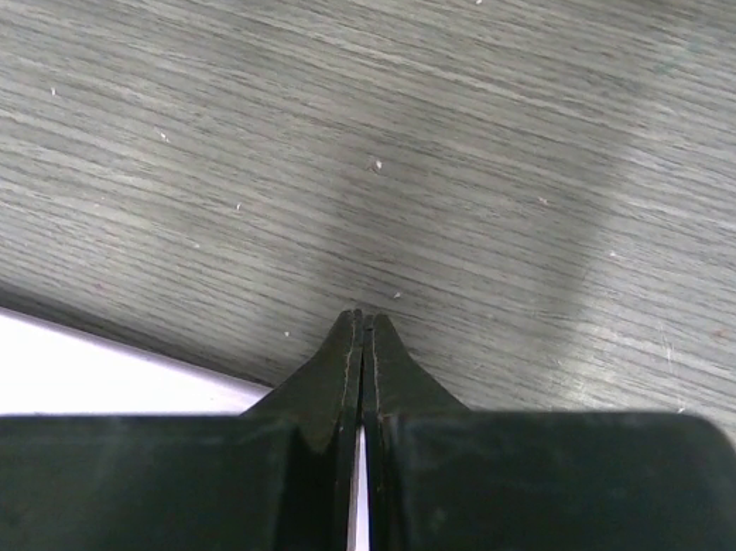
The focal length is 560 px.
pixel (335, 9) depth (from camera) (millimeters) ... 146
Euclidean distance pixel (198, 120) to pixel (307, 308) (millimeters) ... 60
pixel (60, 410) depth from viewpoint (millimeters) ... 162
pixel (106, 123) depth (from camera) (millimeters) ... 155
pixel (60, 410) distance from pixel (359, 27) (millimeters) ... 138
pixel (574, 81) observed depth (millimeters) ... 141
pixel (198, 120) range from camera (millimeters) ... 152
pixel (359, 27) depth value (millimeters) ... 145
